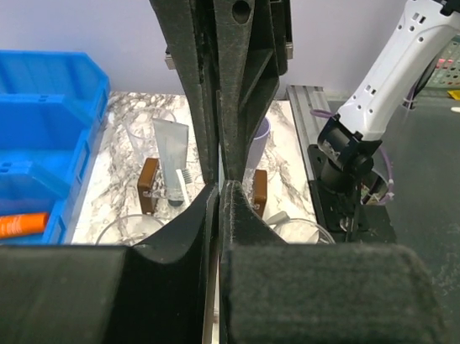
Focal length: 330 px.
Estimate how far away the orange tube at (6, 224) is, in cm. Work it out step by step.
Actual size: about 3.0 cm
Endpoints: (6, 216), (8, 237)
Size in pixels = sqrt((8 - 6)^2 + (237 - 216)^2) = 21 px
Distance = focal length * actual size / size in pixels = 330 * 3.0 / 21 = 47.1 cm
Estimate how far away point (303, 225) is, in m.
0.54
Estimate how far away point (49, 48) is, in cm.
72.1
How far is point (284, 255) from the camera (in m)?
0.03
